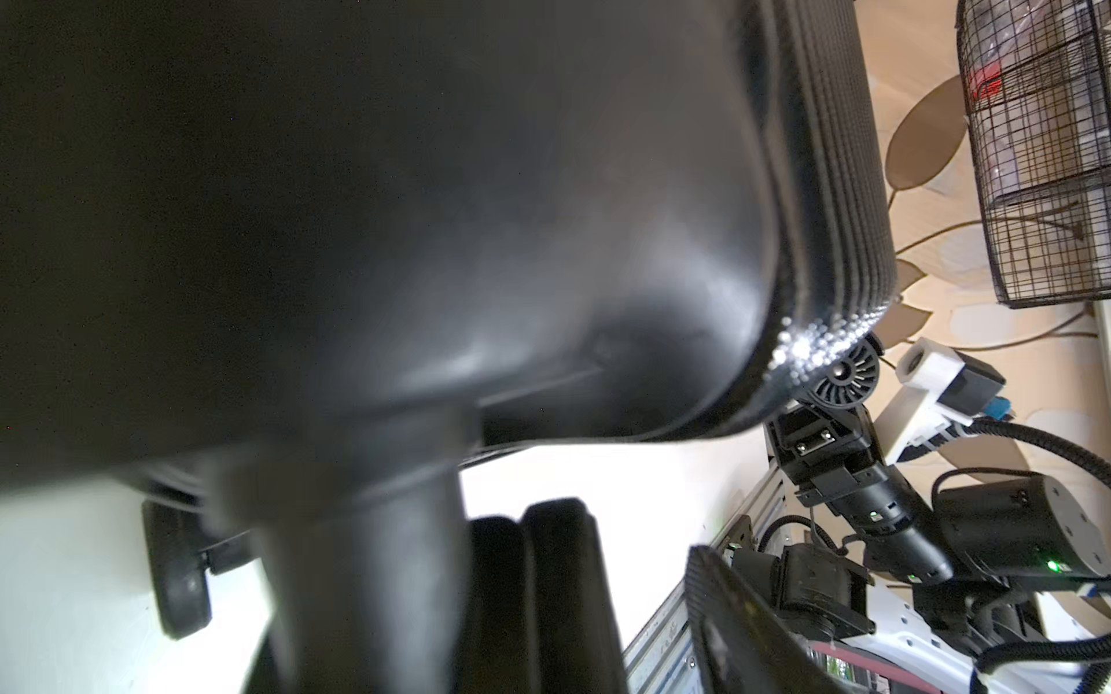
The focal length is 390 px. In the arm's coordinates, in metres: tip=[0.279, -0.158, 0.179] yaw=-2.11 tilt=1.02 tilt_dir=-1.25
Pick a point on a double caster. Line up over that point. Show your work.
Double caster: at (528, 600)
Where the gripper would land: (554, 564)
Error right in the picture ≈ -0.029 m
Error up in the picture ≈ 0.004 m
Picture right, in the arm's axes = (cos(yaw), sin(yaw)) = (cos(-2.11), sin(-2.11)) = (-0.513, -0.858)
Picture up, in the arm's axes = (-sin(yaw), cos(yaw)) = (0.858, -0.513)
Move = error right × picture right + error up × picture up = -0.029 × (-0.513, -0.858) + 0.004 × (0.858, -0.513) = (0.018, 0.023) m
New position = tip + move = (0.279, -0.158) + (0.018, 0.023) = (0.297, -0.135) m
Length of the move = √(0.018² + 0.023²) = 0.029 m
Lined up before the move (within 0.02 m)? 0.029 ≥ 0.02, so no
